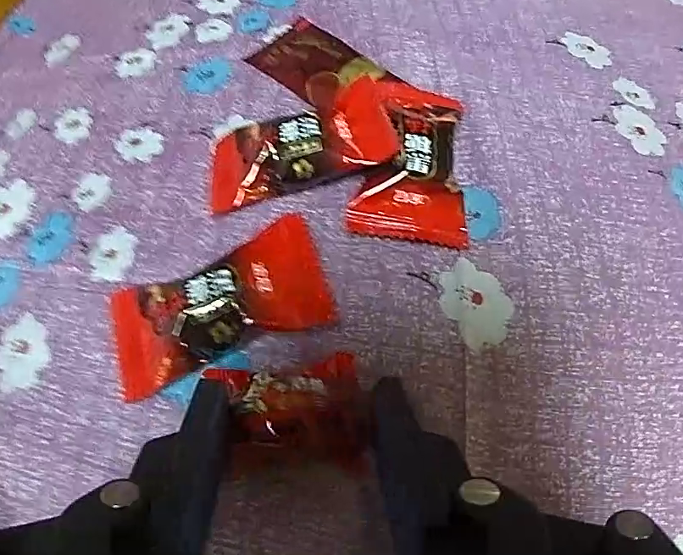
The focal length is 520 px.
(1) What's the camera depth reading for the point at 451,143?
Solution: Estimated at 16.2 cm.
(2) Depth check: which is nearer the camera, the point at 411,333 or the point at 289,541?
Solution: Pretty sure it's the point at 289,541.
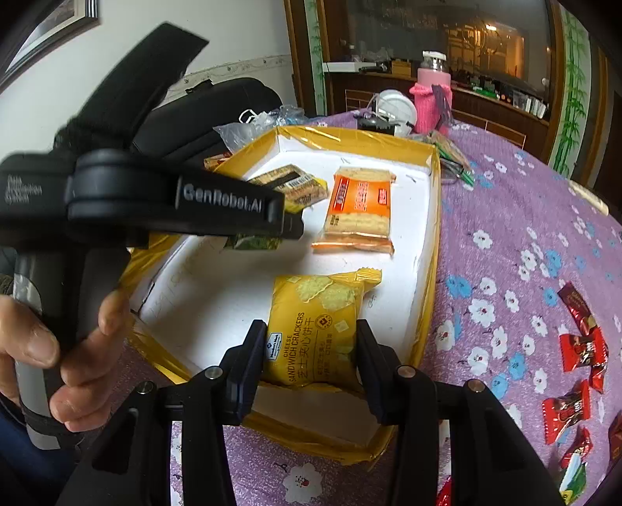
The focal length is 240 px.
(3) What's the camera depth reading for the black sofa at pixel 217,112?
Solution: Estimated at 99.8 cm.
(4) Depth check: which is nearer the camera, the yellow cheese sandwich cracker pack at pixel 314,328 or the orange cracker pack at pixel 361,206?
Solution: Pretty sure it's the yellow cheese sandwich cracker pack.
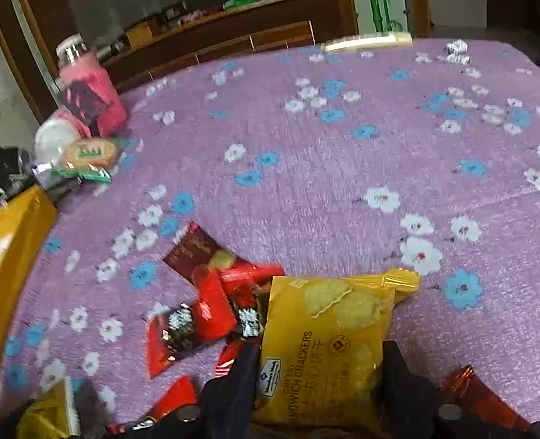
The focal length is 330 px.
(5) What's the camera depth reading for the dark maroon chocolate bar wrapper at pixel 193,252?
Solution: Estimated at 20.5 cm.
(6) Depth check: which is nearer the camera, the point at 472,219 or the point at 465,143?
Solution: Pretty sure it's the point at 472,219.
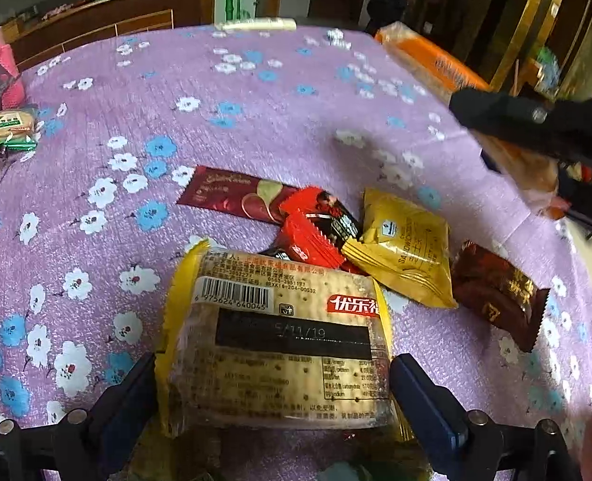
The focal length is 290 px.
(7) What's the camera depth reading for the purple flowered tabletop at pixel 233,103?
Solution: Estimated at 24.8 cm.
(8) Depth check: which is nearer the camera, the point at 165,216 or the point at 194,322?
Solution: Pretty sure it's the point at 194,322.
